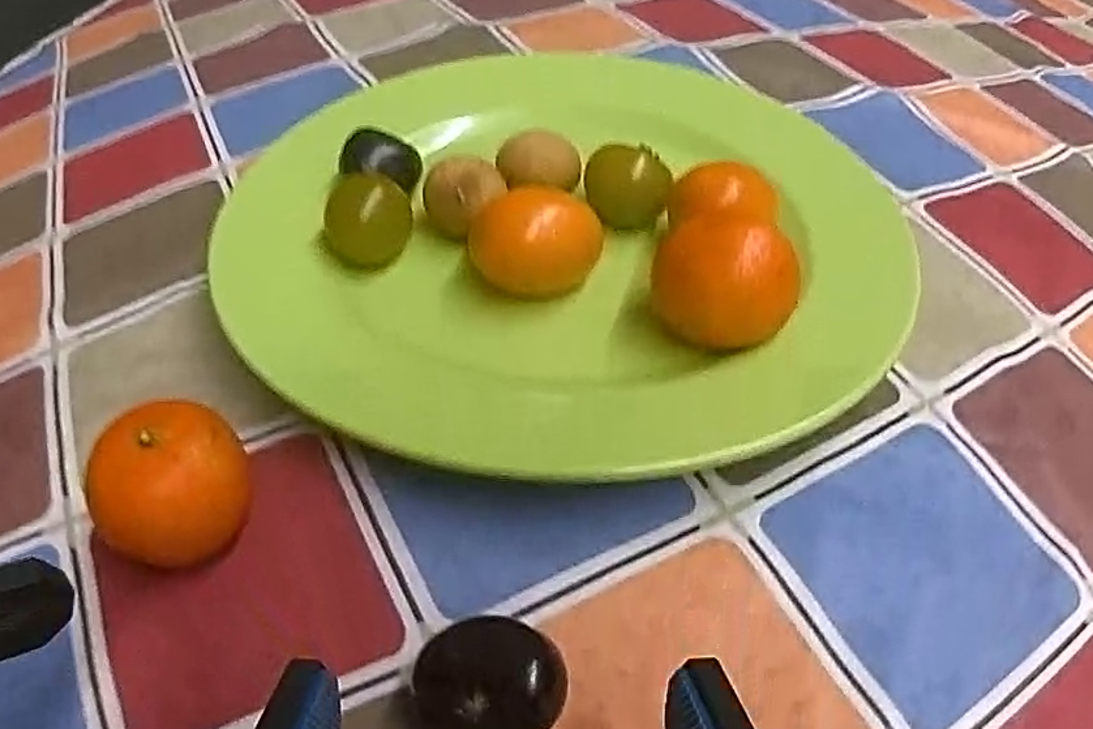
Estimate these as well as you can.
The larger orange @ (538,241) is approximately 0.04m in width.
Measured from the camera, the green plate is 0.21m away.
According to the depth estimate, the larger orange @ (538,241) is 0.21m from the camera.
